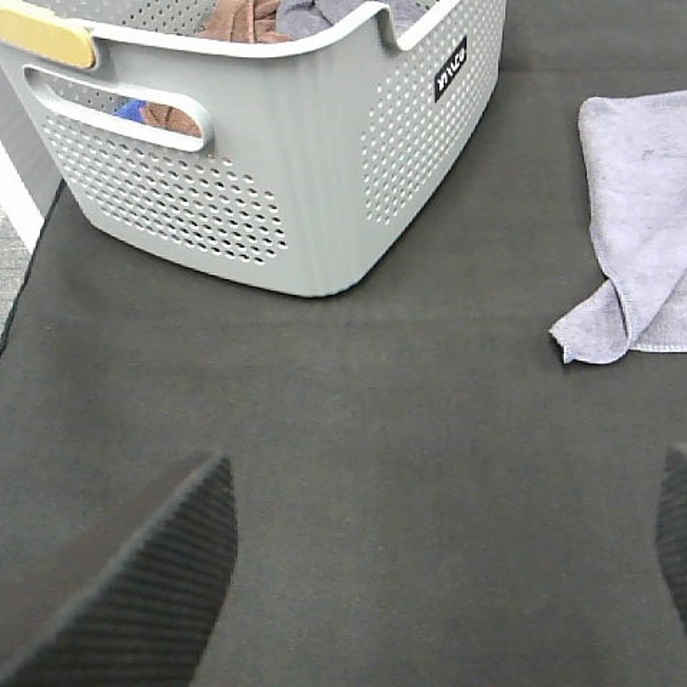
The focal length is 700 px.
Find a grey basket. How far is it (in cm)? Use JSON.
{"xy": [298, 172], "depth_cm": 39.6}
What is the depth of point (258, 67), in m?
0.34
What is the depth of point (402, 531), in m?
0.38
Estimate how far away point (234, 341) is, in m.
0.47
